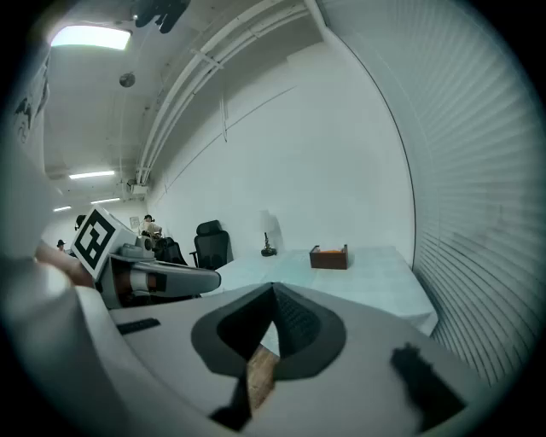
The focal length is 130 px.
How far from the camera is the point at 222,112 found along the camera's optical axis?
1209 mm

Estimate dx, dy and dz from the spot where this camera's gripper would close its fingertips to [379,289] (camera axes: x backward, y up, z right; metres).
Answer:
(-0.280, -0.229, 0.425)

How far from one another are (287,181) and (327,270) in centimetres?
69.4

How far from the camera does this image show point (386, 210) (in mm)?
677

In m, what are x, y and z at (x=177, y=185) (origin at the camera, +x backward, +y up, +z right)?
(-2.034, 0.615, -1.795)

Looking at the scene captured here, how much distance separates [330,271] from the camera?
61.6 cm

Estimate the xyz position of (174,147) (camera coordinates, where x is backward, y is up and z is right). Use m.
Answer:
(-1.909, 1.359, -1.884)

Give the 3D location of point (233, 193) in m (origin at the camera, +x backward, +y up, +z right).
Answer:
(-1.308, 0.267, -0.423)

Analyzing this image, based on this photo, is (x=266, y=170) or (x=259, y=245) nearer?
(x=266, y=170)

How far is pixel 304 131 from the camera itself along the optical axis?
848 millimetres

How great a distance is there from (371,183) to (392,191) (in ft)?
0.469

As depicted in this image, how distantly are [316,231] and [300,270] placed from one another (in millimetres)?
358

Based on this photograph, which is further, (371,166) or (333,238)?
(333,238)

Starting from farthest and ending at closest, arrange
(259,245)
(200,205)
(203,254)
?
(200,205)
(203,254)
(259,245)

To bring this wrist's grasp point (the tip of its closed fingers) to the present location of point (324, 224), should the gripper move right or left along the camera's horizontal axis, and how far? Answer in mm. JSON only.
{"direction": "right", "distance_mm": 380}

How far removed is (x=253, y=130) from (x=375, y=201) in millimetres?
1162

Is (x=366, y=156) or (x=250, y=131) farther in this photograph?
(x=250, y=131)

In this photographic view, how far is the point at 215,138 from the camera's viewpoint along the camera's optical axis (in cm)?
133.2

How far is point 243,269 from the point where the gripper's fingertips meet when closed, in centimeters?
84.1

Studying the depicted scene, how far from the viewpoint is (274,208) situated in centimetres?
109.0

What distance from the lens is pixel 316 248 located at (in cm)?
74.4

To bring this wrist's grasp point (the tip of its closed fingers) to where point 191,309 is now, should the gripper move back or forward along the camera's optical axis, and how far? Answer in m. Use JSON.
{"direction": "back", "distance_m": 0.050}

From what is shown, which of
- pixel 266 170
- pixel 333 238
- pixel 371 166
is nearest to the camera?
pixel 371 166

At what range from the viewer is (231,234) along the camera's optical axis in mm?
1421

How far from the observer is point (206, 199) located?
5.172 ft

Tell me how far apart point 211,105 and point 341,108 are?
157.6 centimetres

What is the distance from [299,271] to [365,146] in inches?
35.37
